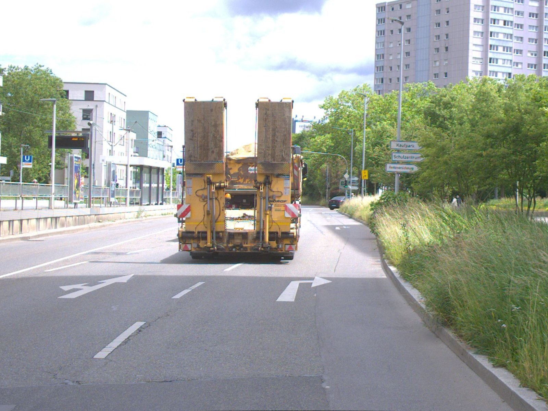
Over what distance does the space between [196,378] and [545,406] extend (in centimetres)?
305

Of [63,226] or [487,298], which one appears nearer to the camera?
[487,298]

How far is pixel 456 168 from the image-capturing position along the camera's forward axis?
4096 centimetres

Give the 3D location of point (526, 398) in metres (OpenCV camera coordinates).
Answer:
(1.78, 1.35, 8.26)

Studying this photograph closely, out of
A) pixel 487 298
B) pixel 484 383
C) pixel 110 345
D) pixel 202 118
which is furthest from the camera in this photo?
pixel 202 118

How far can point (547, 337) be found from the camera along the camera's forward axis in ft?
29.2

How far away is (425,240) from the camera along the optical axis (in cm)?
2147

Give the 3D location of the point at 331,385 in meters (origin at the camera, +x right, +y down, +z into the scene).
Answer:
(0.46, 1.45, 9.51)

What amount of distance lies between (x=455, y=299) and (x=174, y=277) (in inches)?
373

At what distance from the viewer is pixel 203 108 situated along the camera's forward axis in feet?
79.3

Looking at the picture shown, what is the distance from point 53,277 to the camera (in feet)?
66.6

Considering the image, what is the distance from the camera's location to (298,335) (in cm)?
1274

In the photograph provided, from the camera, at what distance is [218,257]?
86.2 ft

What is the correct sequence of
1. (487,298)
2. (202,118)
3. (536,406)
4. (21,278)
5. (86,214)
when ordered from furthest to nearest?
(86,214)
(202,118)
(21,278)
(487,298)
(536,406)

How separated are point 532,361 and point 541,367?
0.30 m

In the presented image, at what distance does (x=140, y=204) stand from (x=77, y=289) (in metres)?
43.2

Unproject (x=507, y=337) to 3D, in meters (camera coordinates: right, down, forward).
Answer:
(1.98, 1.12, 9.93)

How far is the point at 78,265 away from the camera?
78.0 ft

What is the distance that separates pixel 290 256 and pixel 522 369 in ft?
54.9

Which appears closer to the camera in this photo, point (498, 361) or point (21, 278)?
point (498, 361)

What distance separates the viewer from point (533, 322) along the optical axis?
32.4 ft

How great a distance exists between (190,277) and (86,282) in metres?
2.17
